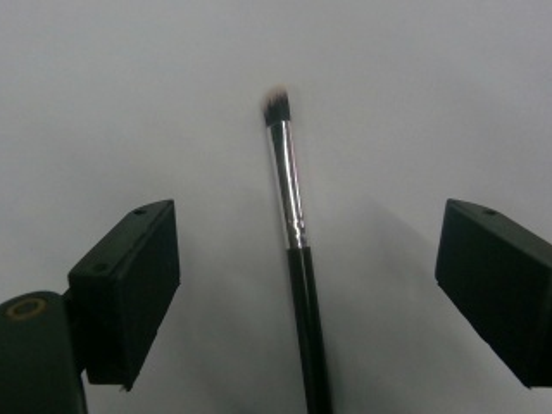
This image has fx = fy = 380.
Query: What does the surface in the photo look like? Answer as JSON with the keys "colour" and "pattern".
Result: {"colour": "light grey", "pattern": "plain"}
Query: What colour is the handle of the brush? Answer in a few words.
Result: Black
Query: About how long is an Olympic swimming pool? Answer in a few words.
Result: 50 metres
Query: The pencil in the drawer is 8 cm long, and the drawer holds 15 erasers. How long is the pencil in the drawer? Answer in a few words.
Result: 8 cm
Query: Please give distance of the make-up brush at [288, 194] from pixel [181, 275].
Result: 1.7 inches
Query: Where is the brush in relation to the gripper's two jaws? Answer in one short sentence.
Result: The brush is between the two jaws.
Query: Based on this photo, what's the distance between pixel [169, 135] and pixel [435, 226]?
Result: 3.6 inches
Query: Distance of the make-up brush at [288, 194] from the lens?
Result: 4.8 inches
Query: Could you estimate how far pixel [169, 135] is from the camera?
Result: 5.0 inches
